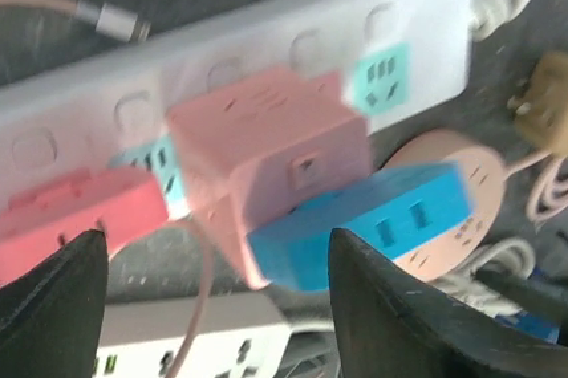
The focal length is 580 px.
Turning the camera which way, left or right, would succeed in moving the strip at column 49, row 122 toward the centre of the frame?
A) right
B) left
B

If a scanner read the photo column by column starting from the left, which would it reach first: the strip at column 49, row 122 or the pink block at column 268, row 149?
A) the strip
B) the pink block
A

